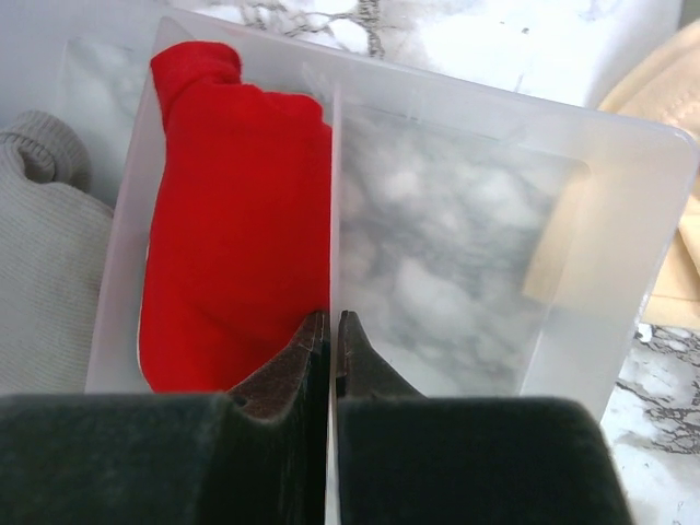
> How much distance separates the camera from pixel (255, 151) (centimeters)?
13.9 centimeters
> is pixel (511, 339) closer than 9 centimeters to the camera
nope
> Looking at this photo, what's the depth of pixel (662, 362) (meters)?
0.168 meters
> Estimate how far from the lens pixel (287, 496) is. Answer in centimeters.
6.0 centimeters
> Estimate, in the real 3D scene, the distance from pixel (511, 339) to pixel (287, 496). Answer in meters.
0.135 meters
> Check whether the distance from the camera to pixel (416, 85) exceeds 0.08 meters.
yep
